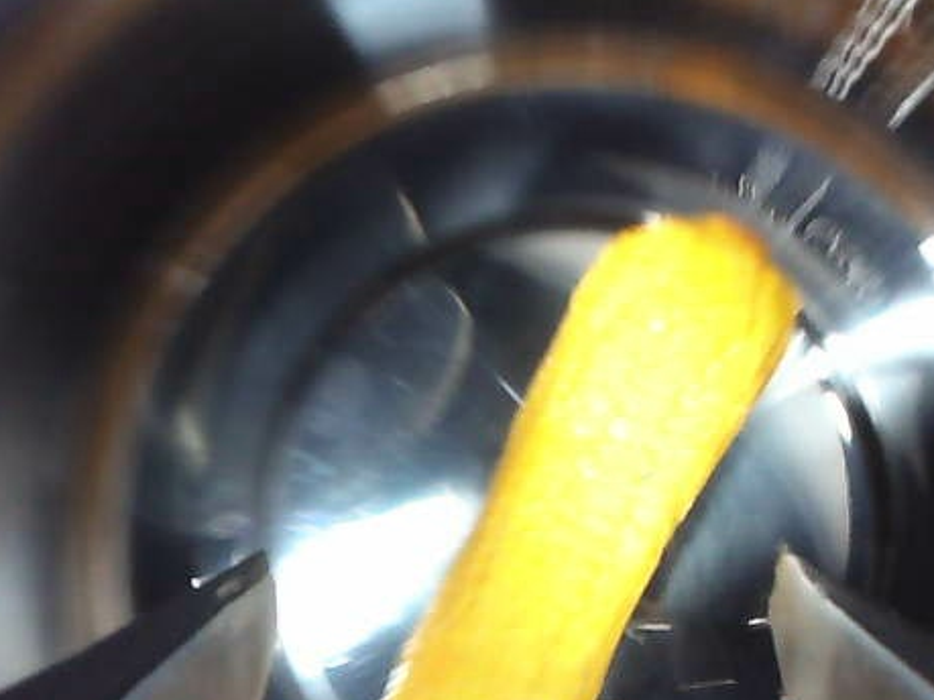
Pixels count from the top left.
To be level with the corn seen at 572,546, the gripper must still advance 1.2 centimeters.
